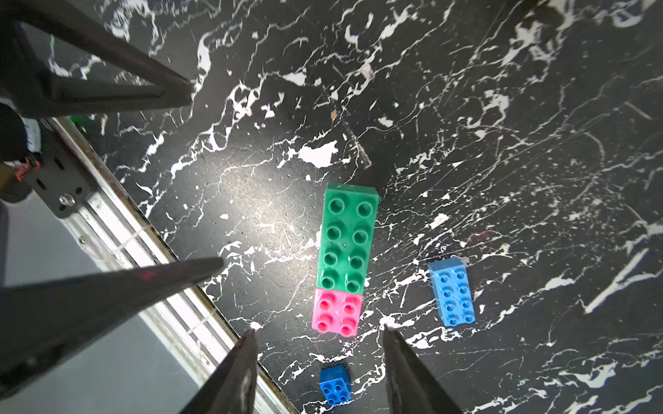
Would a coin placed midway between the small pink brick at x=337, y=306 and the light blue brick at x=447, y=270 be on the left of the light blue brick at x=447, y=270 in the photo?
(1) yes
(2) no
(1)
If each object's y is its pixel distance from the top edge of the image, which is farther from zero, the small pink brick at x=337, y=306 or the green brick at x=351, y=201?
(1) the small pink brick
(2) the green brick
(1)
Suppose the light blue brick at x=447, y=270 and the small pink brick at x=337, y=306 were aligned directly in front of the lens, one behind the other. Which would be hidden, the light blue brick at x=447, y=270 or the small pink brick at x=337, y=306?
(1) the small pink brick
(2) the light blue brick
(2)
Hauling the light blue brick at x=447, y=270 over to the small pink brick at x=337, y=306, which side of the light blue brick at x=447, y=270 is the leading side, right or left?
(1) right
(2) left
(2)
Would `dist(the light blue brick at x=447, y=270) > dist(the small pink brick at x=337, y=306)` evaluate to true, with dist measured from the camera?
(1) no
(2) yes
(2)
